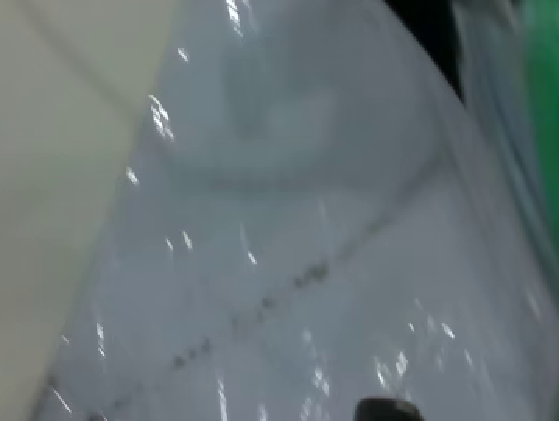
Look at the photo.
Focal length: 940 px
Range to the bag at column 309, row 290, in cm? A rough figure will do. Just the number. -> 29
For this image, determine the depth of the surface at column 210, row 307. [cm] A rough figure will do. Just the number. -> 29
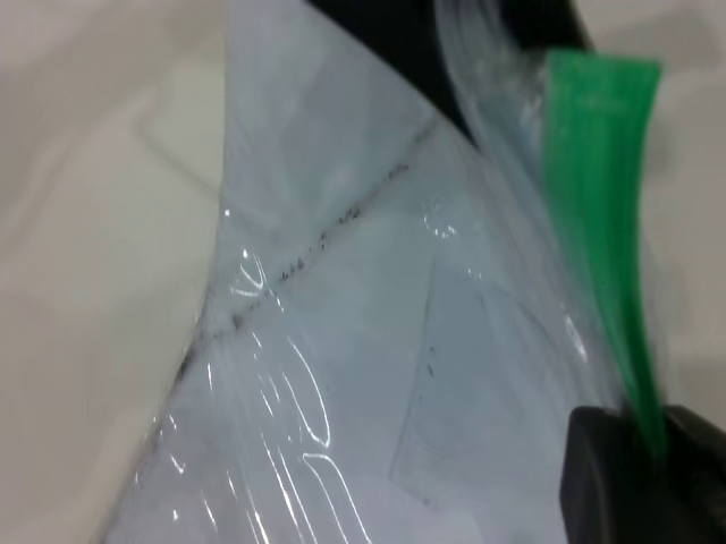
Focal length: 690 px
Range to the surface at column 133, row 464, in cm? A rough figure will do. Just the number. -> 31
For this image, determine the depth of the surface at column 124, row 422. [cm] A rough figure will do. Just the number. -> 31
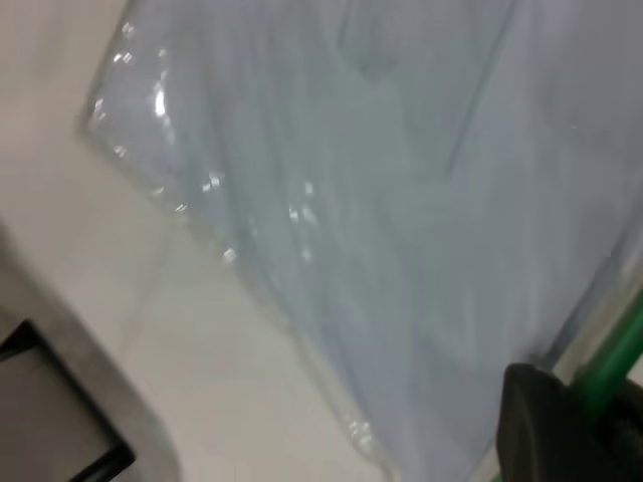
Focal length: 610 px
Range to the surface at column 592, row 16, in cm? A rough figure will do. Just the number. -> 19
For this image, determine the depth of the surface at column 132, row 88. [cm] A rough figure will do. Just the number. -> 26
